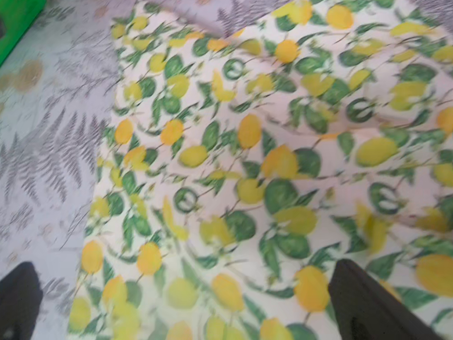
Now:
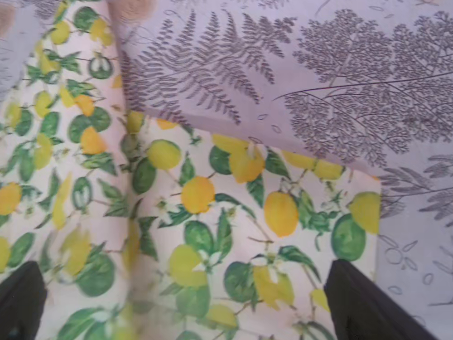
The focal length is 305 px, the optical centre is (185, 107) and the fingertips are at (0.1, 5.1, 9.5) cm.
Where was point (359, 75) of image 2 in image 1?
[436, 5]
